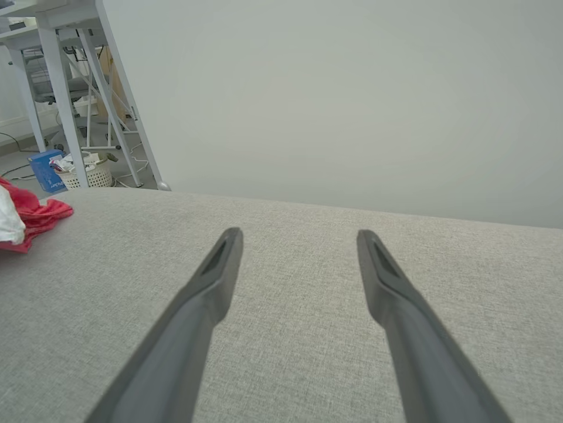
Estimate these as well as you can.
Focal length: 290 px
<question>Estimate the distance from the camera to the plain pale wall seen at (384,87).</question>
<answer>The plain pale wall seen at (384,87) appears at a camera distance of 0.475 meters.</answer>
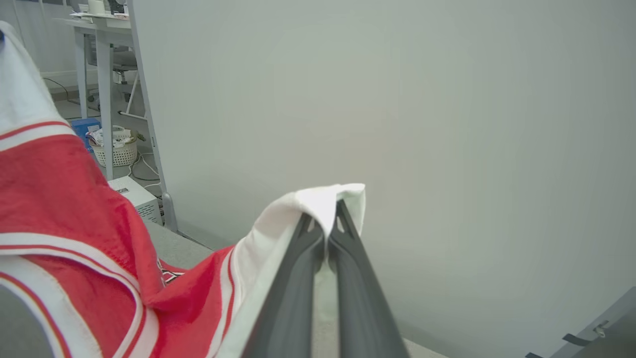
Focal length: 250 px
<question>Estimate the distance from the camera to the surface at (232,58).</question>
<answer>The surface at (232,58) appears at a camera distance of 0.539 meters.</answer>
